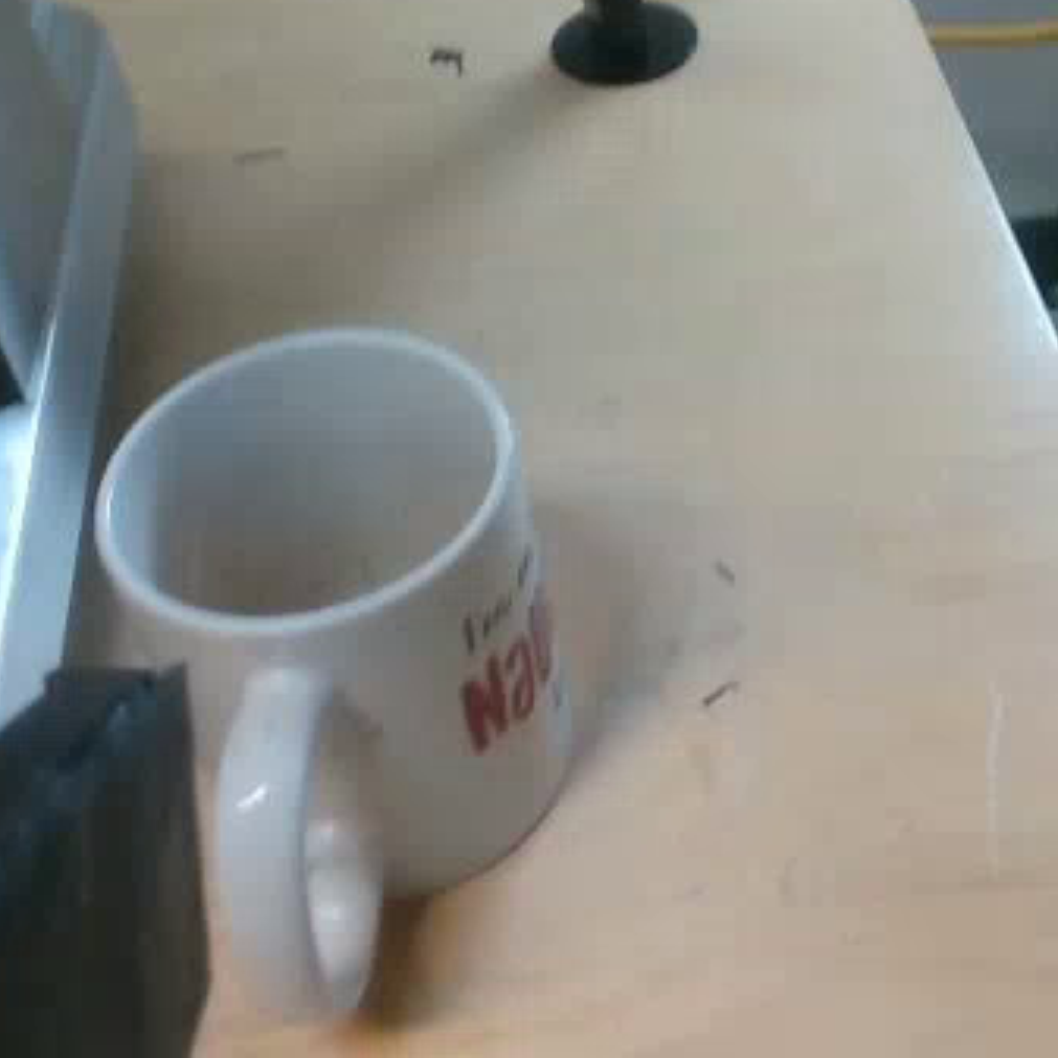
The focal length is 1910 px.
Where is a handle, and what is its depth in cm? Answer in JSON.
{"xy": [296, 855], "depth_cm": 33.8}
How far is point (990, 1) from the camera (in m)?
1.458
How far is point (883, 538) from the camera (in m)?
0.479
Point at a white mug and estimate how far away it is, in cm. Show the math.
Pixel: (315, 538)
Endpoints: (258, 345), (435, 885)
Span in pixels = √((435 − 258)² + (885 − 345)²) = 568 px
Physical span ≈ 12.1 cm
Depth = focal length × physical span / span in pixels = 1910 × 12.1 / 568 = 40.7 cm
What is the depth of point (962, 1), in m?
1.453
